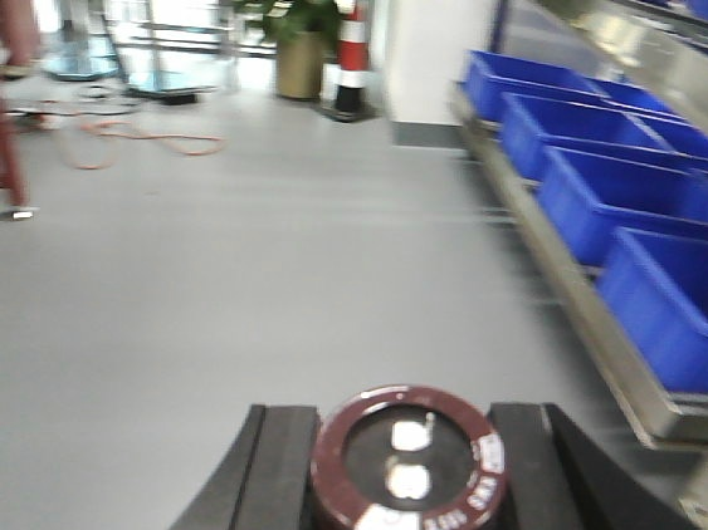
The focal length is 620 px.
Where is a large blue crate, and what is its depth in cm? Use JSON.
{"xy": [591, 201], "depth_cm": 149.5}
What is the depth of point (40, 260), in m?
1.862
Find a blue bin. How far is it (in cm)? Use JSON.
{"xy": [667, 308], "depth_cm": 122.3}
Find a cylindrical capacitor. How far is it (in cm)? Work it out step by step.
Pixel: (409, 467)
Opposite edges: (315, 494), (503, 494)
Apparent size = 503 - 315 = 188 px
Actual size ~ 3.1 cm
Distance from the camera = focal length * actual size / apparent size = 620 * 3.1 / 188 = 10.2 cm
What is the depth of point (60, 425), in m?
1.385
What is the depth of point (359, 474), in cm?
10.4
